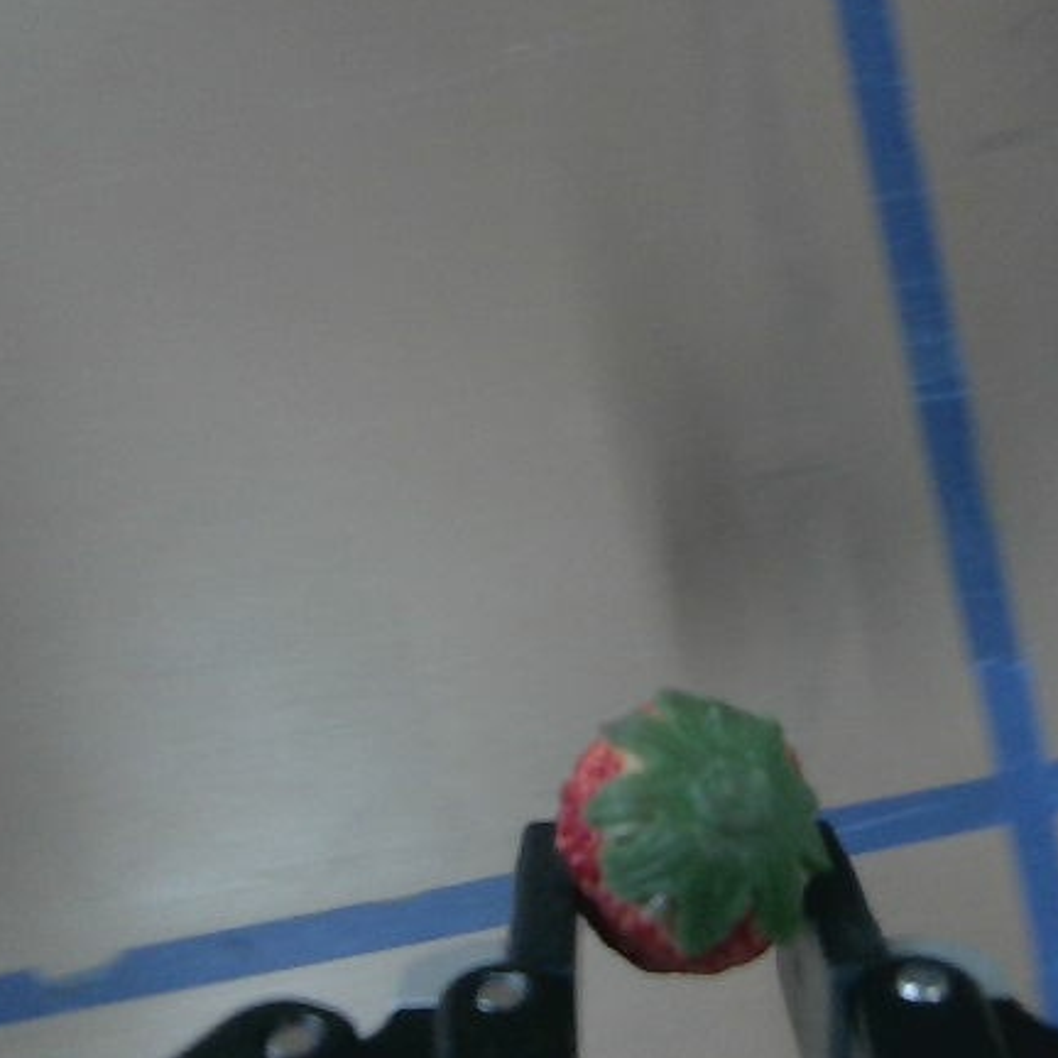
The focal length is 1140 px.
In this image, is the strawberry narrower than 0.5 inches?
Answer:
no
distance camera the strawberry
Answer:
The depth is 5.1 inches.
